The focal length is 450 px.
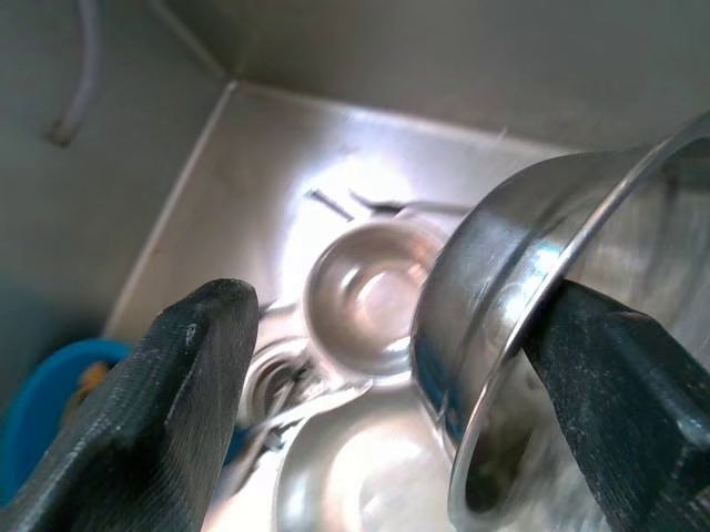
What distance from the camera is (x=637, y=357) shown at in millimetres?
64

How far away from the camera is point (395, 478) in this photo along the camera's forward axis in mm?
322

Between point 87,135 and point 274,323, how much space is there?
0.212 m

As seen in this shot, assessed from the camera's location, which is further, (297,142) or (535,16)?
(297,142)

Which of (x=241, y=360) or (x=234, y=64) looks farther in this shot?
(x=234, y=64)

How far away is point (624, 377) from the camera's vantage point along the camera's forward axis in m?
0.065

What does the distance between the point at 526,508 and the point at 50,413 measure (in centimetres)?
40.2

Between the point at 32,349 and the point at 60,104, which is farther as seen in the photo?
the point at 32,349

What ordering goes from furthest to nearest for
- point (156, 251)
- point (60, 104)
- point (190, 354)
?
1. point (156, 251)
2. point (60, 104)
3. point (190, 354)

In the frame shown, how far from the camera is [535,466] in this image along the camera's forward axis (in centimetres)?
12.4

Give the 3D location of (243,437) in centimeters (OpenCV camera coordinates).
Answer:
(-9.4, 14.3, 36.4)

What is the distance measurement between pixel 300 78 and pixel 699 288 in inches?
13.63

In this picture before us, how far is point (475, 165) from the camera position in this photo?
0.354 m

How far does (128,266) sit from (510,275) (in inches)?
16.59

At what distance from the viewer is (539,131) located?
332mm

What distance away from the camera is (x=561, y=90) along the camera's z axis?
281 millimetres

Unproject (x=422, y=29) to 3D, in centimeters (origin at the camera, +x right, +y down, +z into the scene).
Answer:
(4.0, -14.6, 27.5)

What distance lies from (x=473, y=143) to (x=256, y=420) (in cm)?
28.8

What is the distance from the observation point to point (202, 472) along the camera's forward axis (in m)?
0.070

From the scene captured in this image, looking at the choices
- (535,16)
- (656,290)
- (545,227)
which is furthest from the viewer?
(535,16)

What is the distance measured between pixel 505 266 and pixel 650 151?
0.032m

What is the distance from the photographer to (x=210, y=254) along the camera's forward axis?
0.416 meters

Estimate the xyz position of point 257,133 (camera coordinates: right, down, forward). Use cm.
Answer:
(-9.7, -12.7, 43.1)
